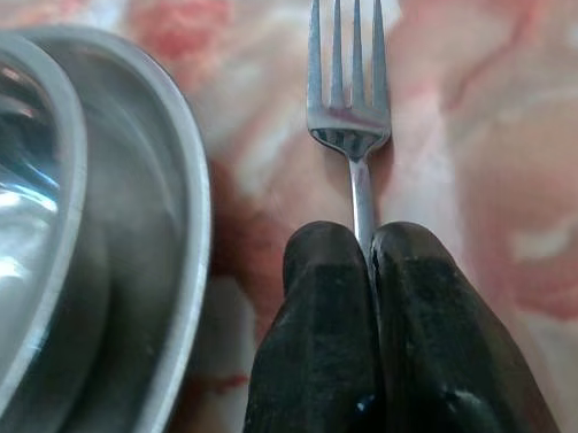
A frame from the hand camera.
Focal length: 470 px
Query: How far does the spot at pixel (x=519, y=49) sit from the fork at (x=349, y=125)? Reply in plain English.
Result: My estimate is 5.5 cm.
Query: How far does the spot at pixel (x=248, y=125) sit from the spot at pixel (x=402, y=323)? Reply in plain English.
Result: My estimate is 10.0 cm.
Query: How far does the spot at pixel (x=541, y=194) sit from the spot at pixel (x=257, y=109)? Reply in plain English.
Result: My estimate is 8.7 cm.
